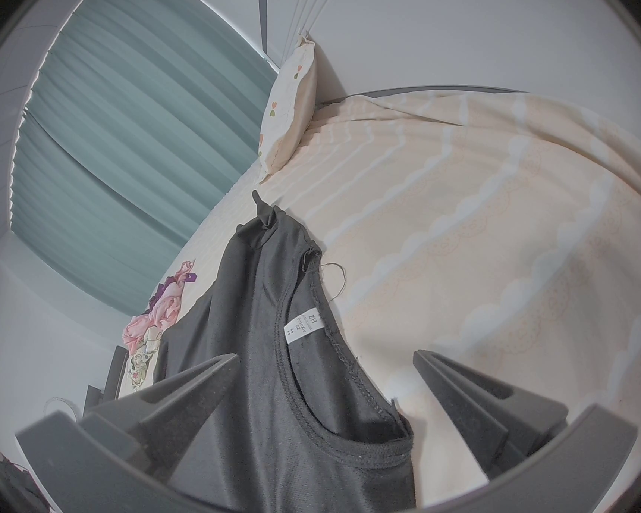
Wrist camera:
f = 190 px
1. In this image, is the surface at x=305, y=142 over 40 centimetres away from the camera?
Yep.
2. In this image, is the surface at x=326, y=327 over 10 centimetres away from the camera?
Yep.
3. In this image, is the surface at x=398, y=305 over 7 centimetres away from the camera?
Yep.
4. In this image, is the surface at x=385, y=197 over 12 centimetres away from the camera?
Yep.
